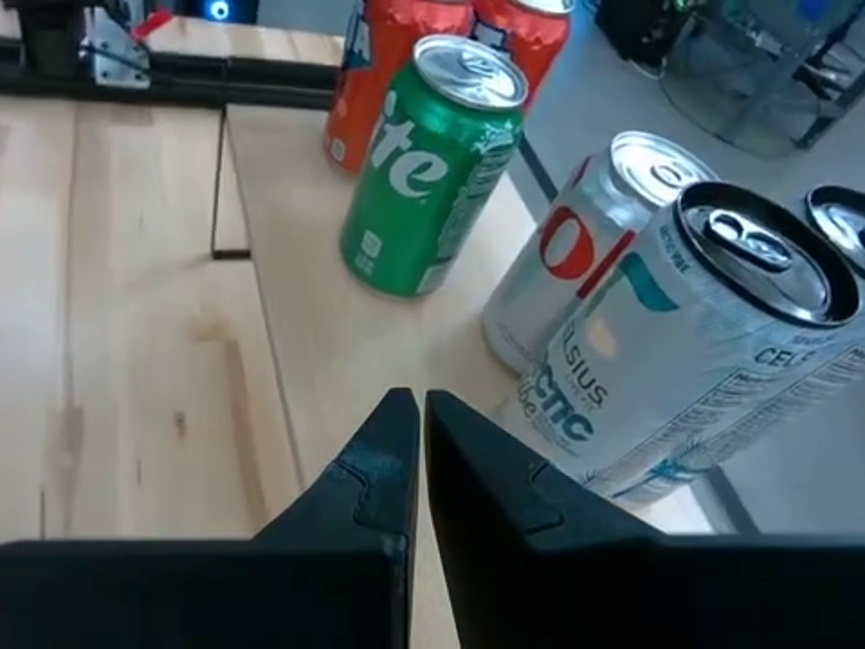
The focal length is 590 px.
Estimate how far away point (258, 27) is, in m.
0.748
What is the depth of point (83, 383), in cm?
40.0
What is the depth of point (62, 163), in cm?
51.9
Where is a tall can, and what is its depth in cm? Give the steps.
Pixel: (705, 343)
Opposite edges: (606, 285), (749, 406)
Apparent size = √((749 - 606)² + (406 - 285)²) = 187 px
True size ≈ 5.2 cm
Distance from the camera = focal length · true size / apparent size = 590 · 5.2 / 187 = 16.4 cm
